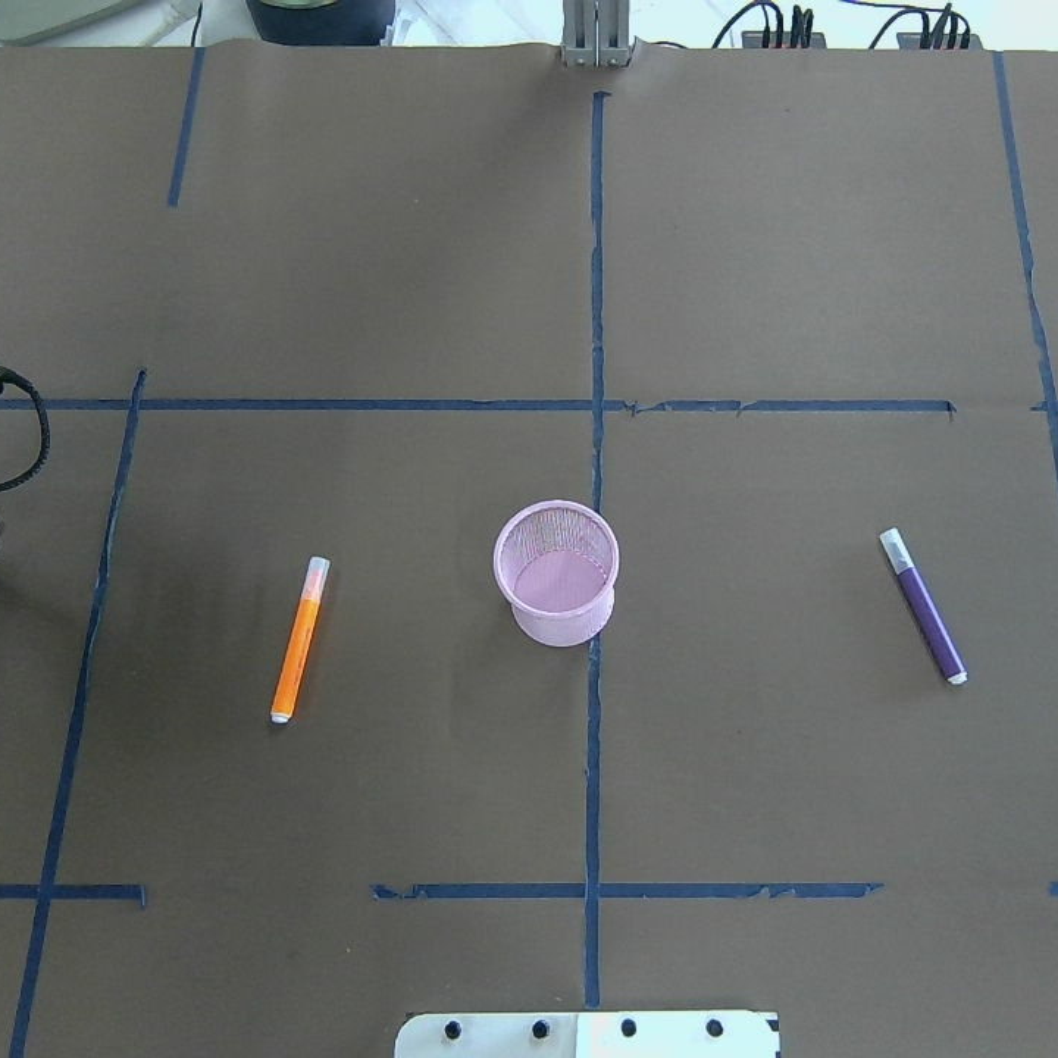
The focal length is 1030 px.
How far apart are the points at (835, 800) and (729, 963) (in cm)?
14.3
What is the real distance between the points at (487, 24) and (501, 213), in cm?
36.1
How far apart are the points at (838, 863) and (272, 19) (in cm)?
102.4
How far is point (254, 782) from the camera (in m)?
0.786
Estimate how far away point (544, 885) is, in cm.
75.9
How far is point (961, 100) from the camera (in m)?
1.020
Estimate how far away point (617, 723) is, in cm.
79.6
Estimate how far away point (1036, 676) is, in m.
0.818
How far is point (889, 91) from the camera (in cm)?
102.6
